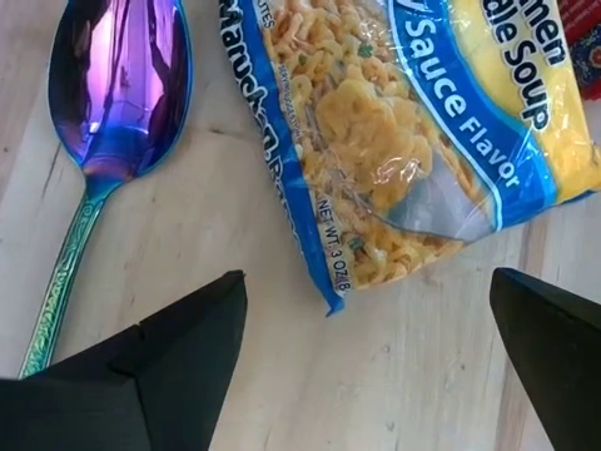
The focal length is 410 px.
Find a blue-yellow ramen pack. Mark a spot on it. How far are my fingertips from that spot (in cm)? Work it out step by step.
Where the fingertips would meet: at (381, 293), depth ≈ 10.9 cm
Blue-yellow ramen pack: at (406, 138), depth ≈ 11.8 cm
Ahead = object depth − fingertip depth = 11.8 − 10.9 = 0.9 cm
Right of the fingertips ≈ 0.8 cm
Down from the fingertips ≈ -4.3 cm
Total distance = √(ahead² + right² + down²) = √(0.9² + 0.8² + (-4.3)²) = 4.5 cm
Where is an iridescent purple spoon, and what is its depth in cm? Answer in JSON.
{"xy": [113, 113], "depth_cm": 11.8}
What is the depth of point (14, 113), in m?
0.132
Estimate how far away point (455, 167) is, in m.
0.118
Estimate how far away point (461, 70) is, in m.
0.121
